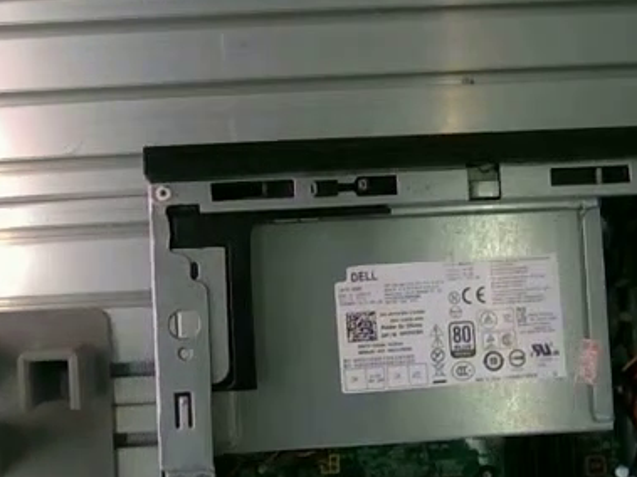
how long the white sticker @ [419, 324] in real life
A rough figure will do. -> about 3 inches
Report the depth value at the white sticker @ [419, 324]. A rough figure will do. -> about 9 inches
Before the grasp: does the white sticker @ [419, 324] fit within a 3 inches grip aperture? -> yes
